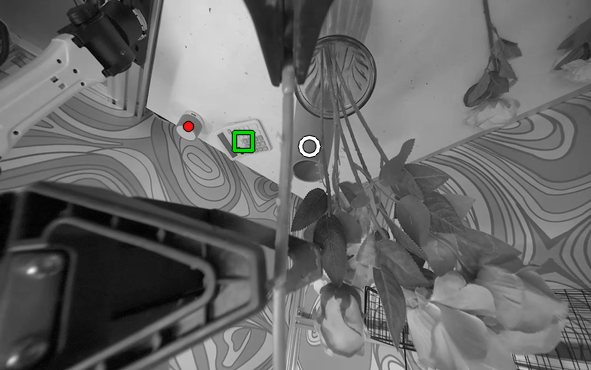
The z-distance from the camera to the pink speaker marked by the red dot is 587 millimetres.
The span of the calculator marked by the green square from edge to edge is 142 millimetres.
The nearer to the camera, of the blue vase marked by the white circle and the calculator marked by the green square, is the blue vase.
